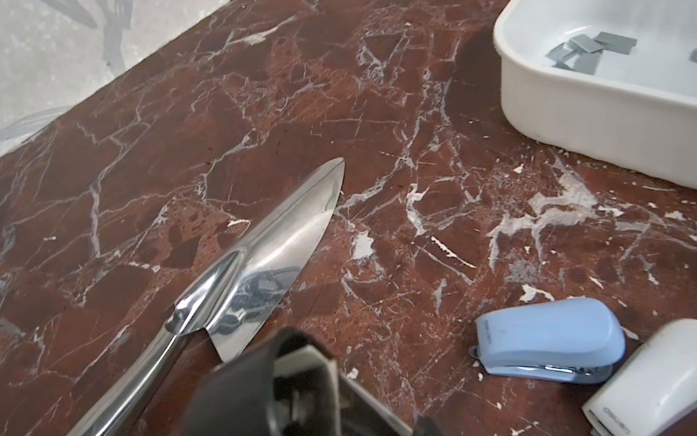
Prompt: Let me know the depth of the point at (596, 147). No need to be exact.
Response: 29cm, roughly.

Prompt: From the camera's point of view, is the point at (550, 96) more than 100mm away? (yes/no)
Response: yes

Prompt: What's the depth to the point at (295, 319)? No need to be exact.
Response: Approximately 26cm.

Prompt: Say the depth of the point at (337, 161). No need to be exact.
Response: Roughly 33cm.

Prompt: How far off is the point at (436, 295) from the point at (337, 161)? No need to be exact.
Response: approx 13cm

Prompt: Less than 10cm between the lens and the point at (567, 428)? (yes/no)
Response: no

